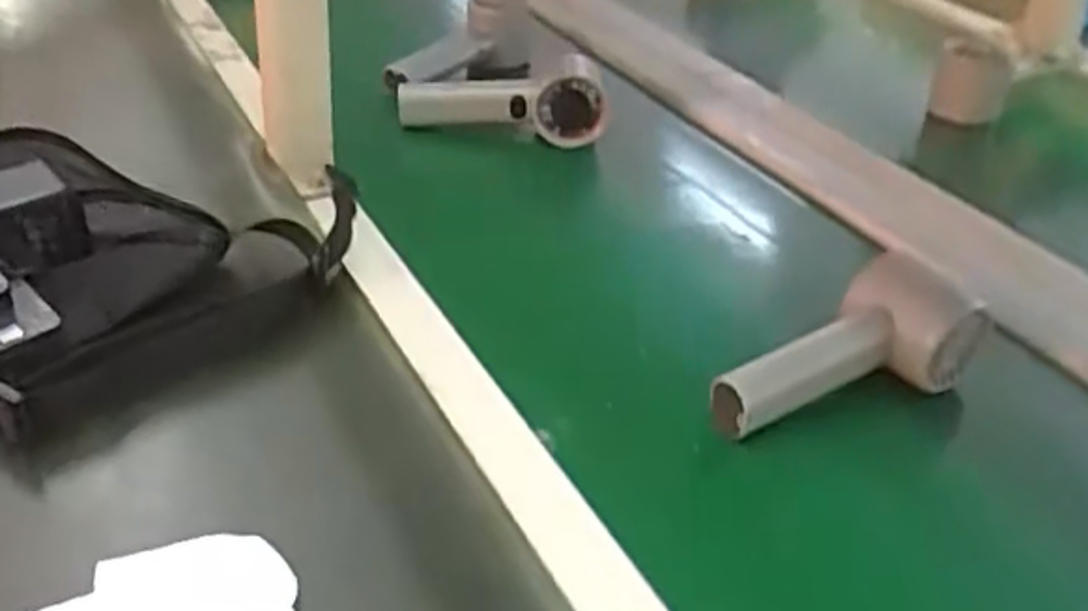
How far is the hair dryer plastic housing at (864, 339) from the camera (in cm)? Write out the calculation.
Opposite edges: (729, 438), (940, 276)
Actual size ~ 13.4 cm
Size in the image = sqrt((940 - 729)**2 + (438 - 276)**2) = 266 px
Focal length ~ 1060 px
Distance = focal length * actual size / size in the image = 1060 * 13.4 / 266 = 53.4 cm
